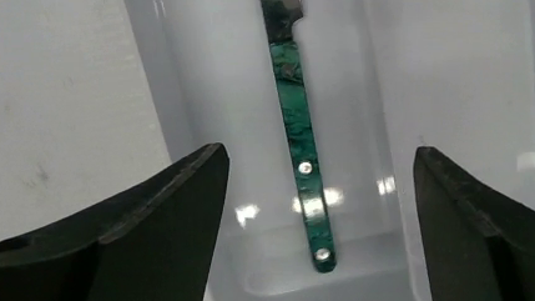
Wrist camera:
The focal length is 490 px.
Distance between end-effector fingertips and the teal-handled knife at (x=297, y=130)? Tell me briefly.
Approximately 7.0 centimetres.
